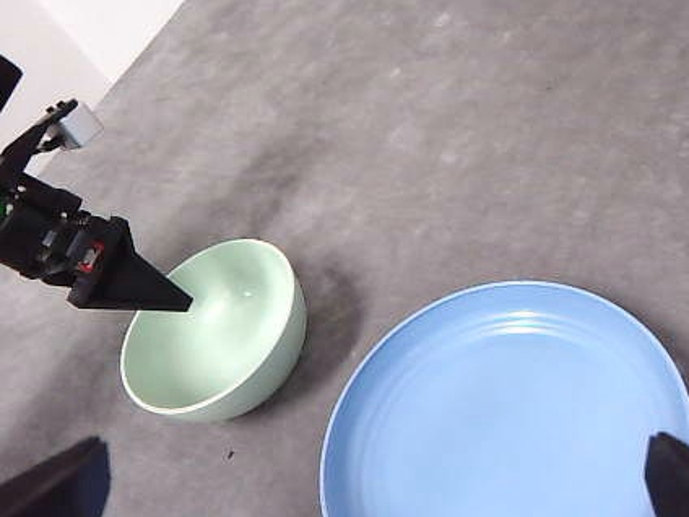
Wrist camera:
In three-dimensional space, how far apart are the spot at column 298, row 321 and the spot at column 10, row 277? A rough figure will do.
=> 41 centimeters
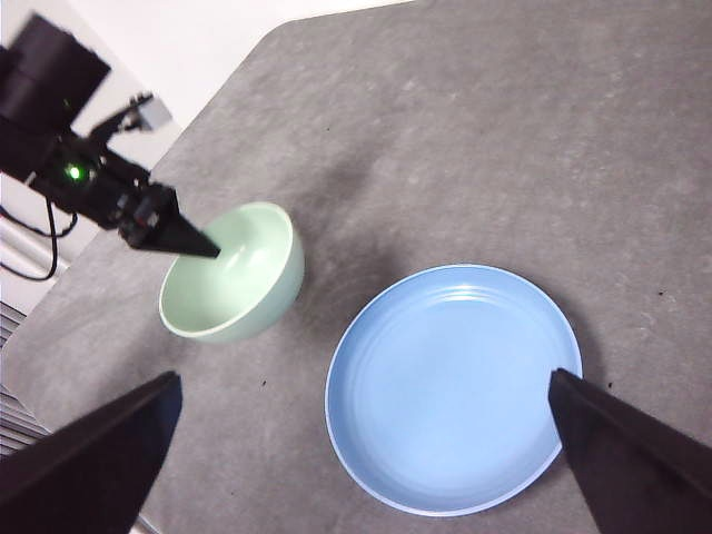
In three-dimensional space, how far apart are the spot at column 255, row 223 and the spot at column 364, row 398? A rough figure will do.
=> 20 centimeters
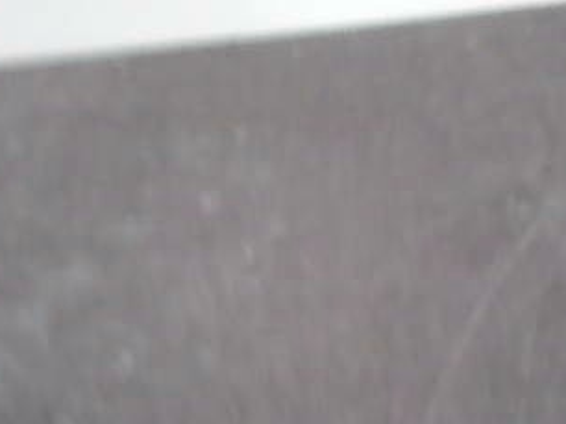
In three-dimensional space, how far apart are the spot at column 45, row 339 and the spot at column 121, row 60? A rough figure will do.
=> 38 centimeters
